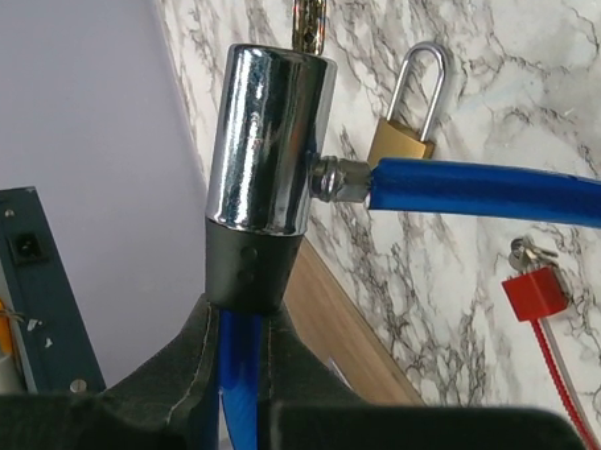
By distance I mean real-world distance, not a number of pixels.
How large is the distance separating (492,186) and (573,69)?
25.8 cm

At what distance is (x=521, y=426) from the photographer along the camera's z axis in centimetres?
3.3

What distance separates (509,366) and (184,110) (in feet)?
1.956

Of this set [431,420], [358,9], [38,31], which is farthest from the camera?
[38,31]

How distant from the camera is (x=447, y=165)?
0.382ft

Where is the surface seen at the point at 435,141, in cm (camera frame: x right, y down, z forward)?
(10.6, -6.5, 41.9)

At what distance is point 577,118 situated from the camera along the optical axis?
32.9cm

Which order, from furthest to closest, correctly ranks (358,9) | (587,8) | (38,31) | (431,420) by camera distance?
1. (38,31)
2. (358,9)
3. (587,8)
4. (431,420)

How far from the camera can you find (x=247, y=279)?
117mm

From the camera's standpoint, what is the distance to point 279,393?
8.0 centimetres

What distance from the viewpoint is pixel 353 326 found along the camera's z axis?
0.525 meters

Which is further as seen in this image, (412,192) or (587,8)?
(587,8)

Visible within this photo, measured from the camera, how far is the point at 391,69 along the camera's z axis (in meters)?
0.444

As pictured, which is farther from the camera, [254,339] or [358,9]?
[358,9]

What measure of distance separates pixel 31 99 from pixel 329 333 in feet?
1.668

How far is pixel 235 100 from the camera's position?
0.107 m

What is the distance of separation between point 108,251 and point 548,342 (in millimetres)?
554

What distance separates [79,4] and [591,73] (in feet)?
2.307

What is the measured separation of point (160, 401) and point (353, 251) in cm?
45.6

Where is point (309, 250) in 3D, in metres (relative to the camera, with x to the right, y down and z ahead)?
(0.009, 0.028, 0.576)

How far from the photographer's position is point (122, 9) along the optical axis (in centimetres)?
79.2

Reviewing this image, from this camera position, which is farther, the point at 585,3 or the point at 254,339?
the point at 585,3

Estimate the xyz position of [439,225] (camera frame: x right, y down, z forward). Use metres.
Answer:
(0.113, 0.000, 0.430)
